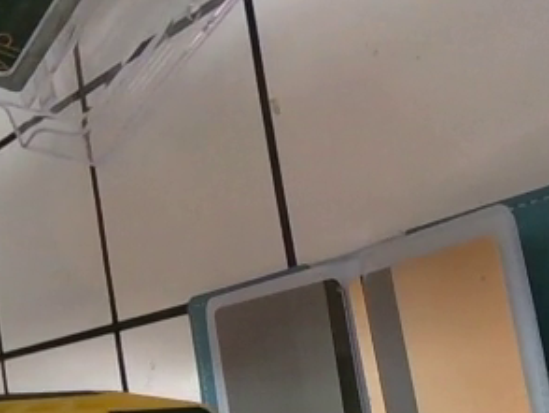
Question: Not the pixel distance, the real one: how far is the brownish-gold credit card seen at column 469, row 389 from the point at column 163, row 148?
Answer: 15.9 centimetres

Question: what is distance of the brownish-gold credit card seen at column 469, row 389 to the camera
Answer: 16.0 centimetres

Question: Which is the far one, the point at column 103, row 273 or the point at column 262, row 333?
Answer: the point at column 103, row 273

Question: Does the camera see the point at column 542, row 144 from a shorter distance than the point at column 163, row 380? (Y/N)
Answer: Y

Question: Could you check which is nearer to the camera, the point at column 525, row 184 or the point at column 168, row 217?
Answer: the point at column 525, row 184

